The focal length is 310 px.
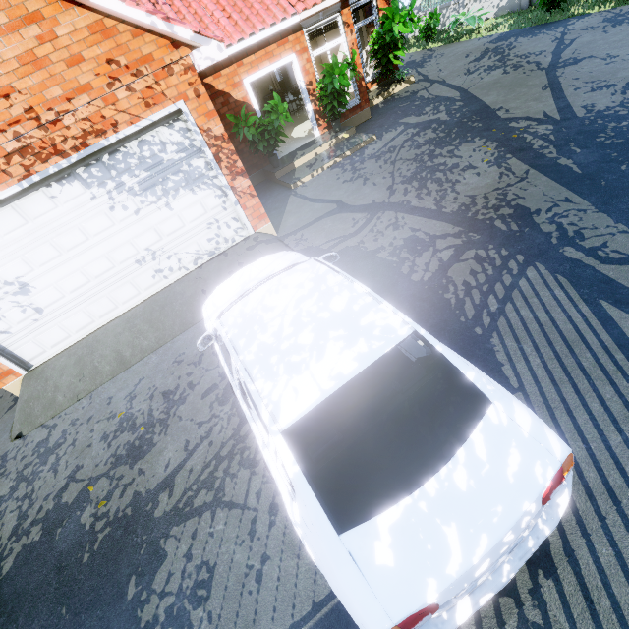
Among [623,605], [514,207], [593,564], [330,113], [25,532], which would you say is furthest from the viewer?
[330,113]

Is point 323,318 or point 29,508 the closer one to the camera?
point 323,318

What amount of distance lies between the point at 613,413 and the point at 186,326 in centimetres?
578

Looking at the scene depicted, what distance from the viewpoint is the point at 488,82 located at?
9.38 metres

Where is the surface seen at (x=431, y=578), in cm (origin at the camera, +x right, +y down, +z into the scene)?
(57, 129, 154)

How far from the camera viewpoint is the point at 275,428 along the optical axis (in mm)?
2053

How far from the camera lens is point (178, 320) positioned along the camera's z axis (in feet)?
19.2

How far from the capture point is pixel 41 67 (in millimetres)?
4273

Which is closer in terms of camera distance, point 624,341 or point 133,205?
point 624,341

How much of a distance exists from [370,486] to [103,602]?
3.05 metres

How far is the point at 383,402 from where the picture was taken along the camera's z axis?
2.21 meters

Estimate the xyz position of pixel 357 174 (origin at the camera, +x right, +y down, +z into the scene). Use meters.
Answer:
(1.08, -3.55, 7.96)

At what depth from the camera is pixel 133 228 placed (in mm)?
5777

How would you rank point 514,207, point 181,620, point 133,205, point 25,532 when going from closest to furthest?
point 181,620 < point 25,532 < point 514,207 < point 133,205

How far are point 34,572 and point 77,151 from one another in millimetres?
5531

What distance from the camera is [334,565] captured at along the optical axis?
5.61 ft

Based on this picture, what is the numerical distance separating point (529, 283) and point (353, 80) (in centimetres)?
968

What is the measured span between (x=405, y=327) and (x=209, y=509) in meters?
2.75

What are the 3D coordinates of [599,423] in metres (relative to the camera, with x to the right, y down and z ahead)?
(2.35, 0.90, 2.60)

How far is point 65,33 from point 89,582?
6641 millimetres

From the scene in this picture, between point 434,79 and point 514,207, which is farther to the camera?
point 434,79

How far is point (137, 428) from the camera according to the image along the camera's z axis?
4406mm

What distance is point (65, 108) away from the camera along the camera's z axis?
4562mm
